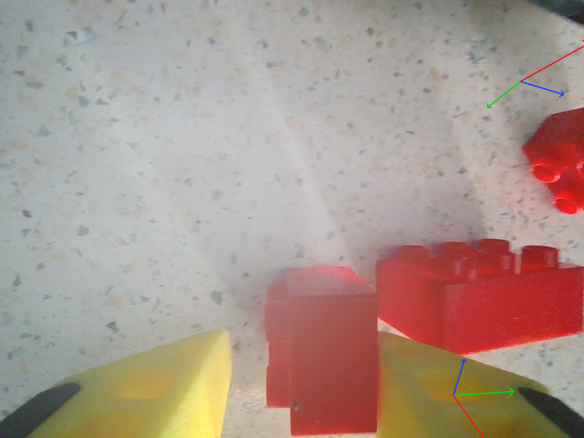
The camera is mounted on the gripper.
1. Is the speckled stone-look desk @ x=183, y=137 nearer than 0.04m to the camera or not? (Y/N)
N
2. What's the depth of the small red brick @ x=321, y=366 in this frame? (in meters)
0.075m
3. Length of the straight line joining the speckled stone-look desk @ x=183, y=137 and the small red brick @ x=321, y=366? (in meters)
0.067m
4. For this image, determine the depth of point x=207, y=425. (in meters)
0.072m
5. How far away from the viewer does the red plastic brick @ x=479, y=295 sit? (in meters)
0.087m
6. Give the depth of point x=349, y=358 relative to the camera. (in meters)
0.075m
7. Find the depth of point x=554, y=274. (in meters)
0.094m
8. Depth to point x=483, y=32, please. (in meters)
0.120m
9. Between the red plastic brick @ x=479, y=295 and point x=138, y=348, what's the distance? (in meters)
0.089m
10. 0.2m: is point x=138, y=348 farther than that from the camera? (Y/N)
N
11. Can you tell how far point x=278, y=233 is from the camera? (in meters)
0.104m
